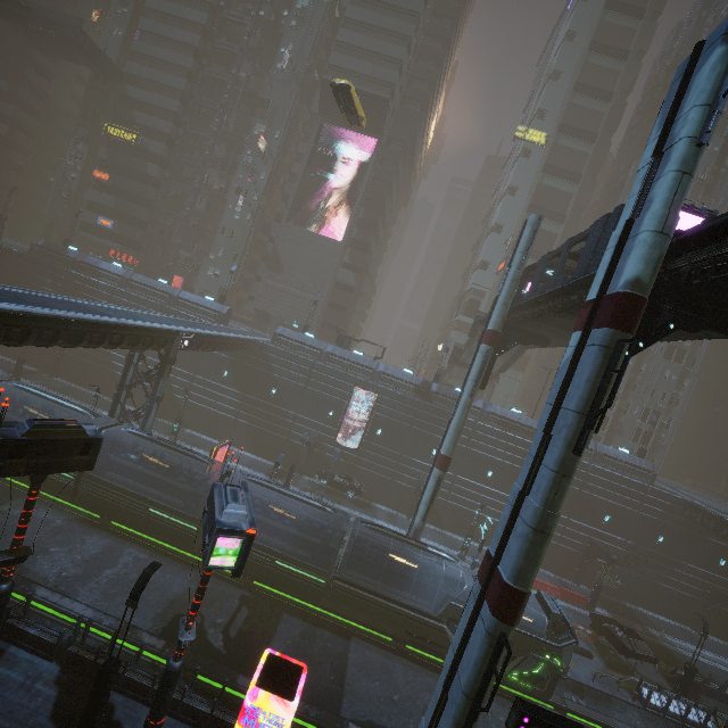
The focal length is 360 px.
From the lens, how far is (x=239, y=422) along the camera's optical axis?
39.5 metres

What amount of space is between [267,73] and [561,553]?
73.6m

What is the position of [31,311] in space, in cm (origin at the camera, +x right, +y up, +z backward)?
(-1292, 205, -1413)

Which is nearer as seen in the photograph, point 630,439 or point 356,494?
point 356,494

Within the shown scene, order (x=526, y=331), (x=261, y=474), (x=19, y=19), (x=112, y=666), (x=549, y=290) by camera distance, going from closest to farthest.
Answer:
1. (x=112, y=666)
2. (x=549, y=290)
3. (x=526, y=331)
4. (x=261, y=474)
5. (x=19, y=19)

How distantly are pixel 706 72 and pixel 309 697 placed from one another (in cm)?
2749

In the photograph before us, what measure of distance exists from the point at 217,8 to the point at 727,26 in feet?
209

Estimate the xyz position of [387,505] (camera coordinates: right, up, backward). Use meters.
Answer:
(2.47, -15.03, -38.62)

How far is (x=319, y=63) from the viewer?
52.0m

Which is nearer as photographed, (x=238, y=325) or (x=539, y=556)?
(x=539, y=556)

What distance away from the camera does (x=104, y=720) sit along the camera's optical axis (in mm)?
12641

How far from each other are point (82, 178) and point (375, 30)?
45250mm

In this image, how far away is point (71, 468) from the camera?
39.3 ft

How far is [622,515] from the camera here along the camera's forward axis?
121 feet

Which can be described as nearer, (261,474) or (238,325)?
(261,474)

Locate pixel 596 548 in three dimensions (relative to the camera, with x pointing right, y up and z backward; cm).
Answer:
(2263, -1798, -3541)

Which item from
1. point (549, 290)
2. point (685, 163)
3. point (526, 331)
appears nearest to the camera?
point (685, 163)

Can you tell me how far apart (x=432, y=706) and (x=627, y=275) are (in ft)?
50.2

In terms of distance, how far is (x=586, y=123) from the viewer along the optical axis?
5203 cm

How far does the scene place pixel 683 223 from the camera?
14.7m

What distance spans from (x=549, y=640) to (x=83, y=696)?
22.0 meters

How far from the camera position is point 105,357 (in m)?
40.8

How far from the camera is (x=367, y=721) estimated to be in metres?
17.0
